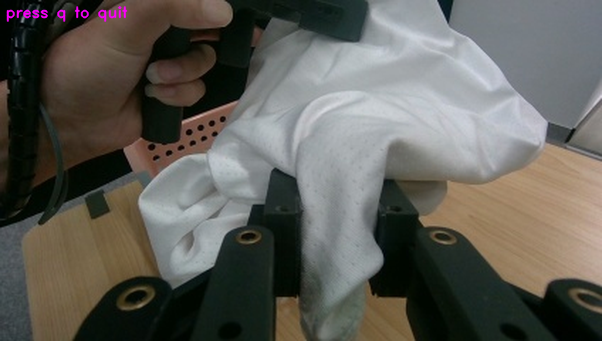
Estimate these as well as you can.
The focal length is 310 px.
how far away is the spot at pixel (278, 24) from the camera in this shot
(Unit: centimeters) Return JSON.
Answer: {"answer_cm": 17.8}
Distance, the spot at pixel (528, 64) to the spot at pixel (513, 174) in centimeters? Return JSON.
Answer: {"answer_cm": 145.2}
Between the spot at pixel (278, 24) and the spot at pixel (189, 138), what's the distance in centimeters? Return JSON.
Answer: {"answer_cm": 22.9}
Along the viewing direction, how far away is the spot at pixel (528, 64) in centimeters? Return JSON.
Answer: {"answer_cm": 146.0}
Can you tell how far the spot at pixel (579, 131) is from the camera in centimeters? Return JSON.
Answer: {"answer_cm": 155.4}
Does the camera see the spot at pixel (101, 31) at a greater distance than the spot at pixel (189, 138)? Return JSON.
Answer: {"answer": false}
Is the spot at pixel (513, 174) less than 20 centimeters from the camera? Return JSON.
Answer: {"answer": false}
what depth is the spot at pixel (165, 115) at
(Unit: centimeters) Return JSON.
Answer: {"answer_cm": 20.2}
